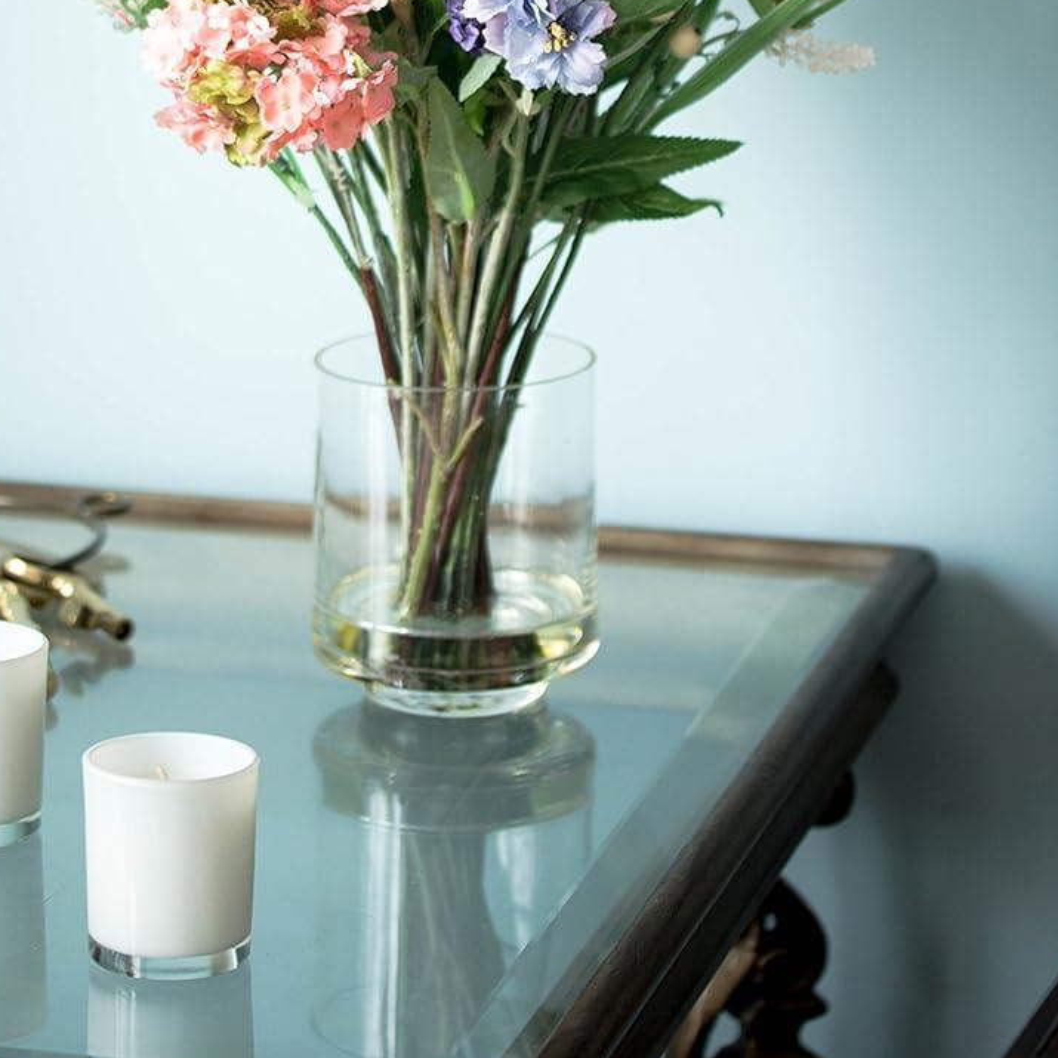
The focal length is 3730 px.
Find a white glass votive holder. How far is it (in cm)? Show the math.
Pixel: (169, 854)
Edge pixels: (169, 978), (172, 734)
Size in the image = √((172 − 169)² + (978 − 734)²) = 244 px
Real size ≈ 8.1 cm
Depth = focal length × real size / size in the image = 3730 × 8.1 / 244 = 123.8 cm
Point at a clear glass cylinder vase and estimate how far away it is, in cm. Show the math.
Pixel: (455, 531)
Edge pixels: (450, 713), (459, 385)
Size in the image = √((459 − 450)² + (713 − 385)²) = 328 px
Real size ≈ 13.0 cm
Depth = focal length × real size / size in the image = 3730 × 13.0 / 328 = 147.8 cm
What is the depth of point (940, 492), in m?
1.688
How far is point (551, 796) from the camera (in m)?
1.401
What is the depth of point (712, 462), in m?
1.721
